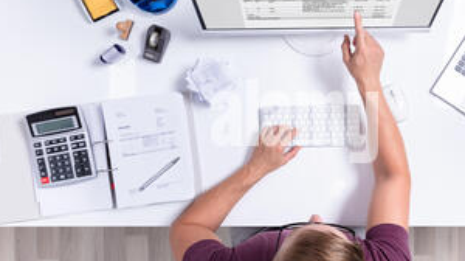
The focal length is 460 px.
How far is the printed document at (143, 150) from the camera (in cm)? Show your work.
Edges: (143, 95), (160, 204)
Real span across the line of sight ≈ 27.3 cm
Apparent span = sqrt((160 - 143)^2 + (204 - 95)^2) = 110 px
Depth = focal length * real span / apparent span = 460 * 27.3 / 110 = 114.2 cm
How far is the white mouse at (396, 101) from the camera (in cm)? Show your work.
Edges: (387, 84), (404, 121)
Real span across the line of sight ≈ 10.3 cm
Apparent span = sqrt((404 - 387)^2 + (121 - 84)^2) = 41 px
Depth = focal length * real span / apparent span = 460 * 10.3 / 41 = 115.6 cm
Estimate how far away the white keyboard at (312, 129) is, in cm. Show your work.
Edges: (258, 120), (366, 127)
Real span across the line of sight ≈ 27.2 cm
Apparent span = sqrt((366 - 258)^2 + (127 - 120)^2) = 108 px
Depth = focal length * real span / apparent span = 460 * 27.2 / 108 = 115.9 cm
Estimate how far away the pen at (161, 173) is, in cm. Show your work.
Edges: (138, 191), (180, 157)
Real span across the line of sight ≈ 13.3 cm
Apparent span = sqrt((180 - 138)^2 + (191 - 157)^2) = 54 px
Depth = focal length * real span / apparent span = 460 * 13.3 / 54 = 113.3 cm
